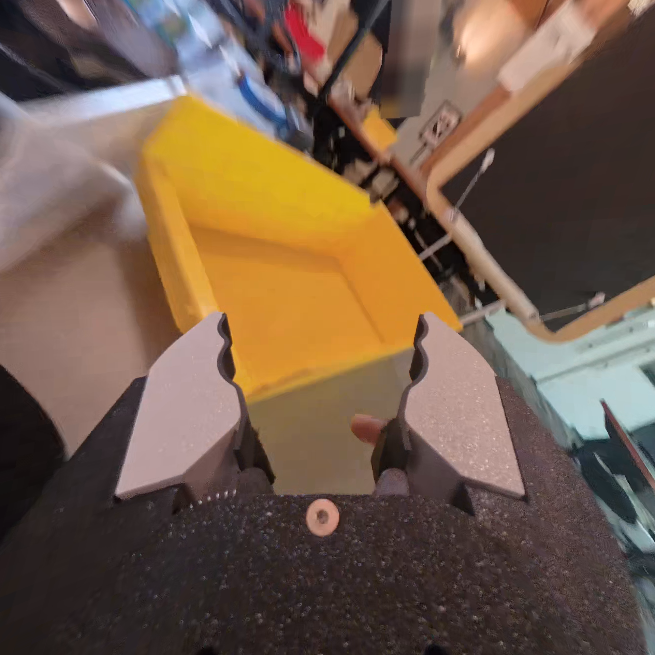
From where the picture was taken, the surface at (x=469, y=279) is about 1601 mm away.
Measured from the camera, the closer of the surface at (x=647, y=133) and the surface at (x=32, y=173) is the surface at (x=32, y=173).
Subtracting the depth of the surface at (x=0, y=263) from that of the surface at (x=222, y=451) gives -83 mm.
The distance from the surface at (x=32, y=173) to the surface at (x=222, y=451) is 155 mm.
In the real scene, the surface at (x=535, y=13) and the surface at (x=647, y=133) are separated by 6470 mm, point to point.
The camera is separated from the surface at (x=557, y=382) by 4307 mm.
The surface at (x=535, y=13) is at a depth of 4128 mm.
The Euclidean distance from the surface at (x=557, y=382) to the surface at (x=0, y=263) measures 5690 mm.
